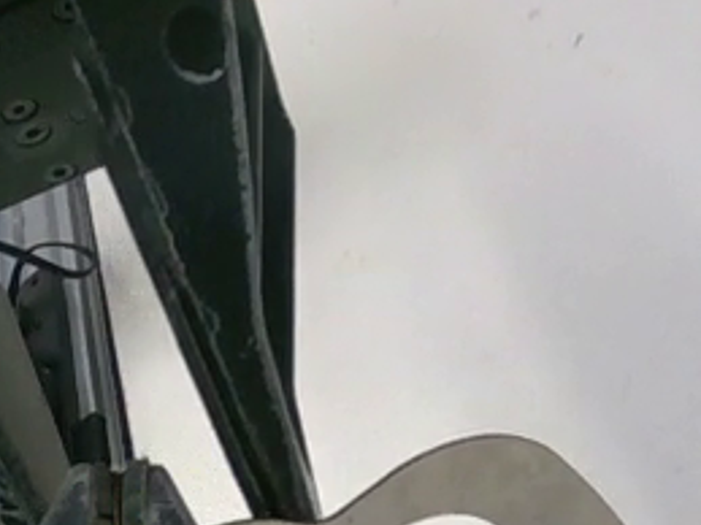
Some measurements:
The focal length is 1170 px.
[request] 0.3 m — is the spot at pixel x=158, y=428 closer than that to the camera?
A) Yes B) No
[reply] B) No
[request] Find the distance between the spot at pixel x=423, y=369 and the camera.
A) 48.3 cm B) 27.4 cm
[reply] A) 48.3 cm
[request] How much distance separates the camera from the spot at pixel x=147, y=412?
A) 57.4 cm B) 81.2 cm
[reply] A) 57.4 cm
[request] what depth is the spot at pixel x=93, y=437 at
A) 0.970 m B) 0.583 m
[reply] B) 0.583 m
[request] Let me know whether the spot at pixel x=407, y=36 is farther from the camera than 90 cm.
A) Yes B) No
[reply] B) No
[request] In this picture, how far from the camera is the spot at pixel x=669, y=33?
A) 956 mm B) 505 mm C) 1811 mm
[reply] B) 505 mm
